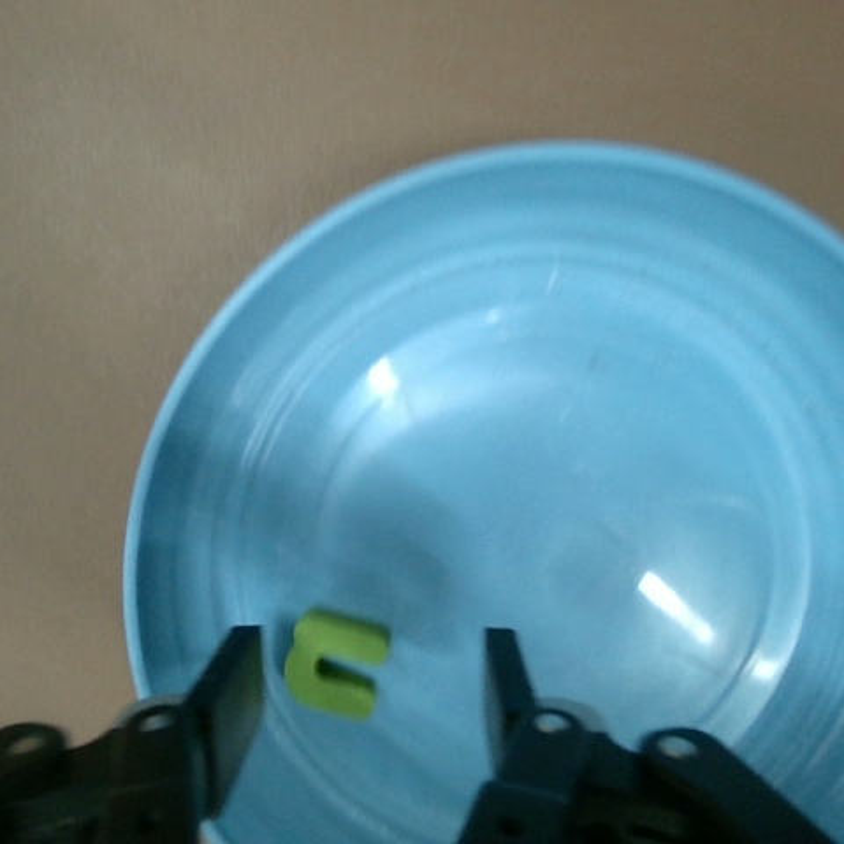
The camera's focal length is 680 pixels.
1. Fingertips to the blue plate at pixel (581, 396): how far? Tell me briefly.
That's about 89 mm.
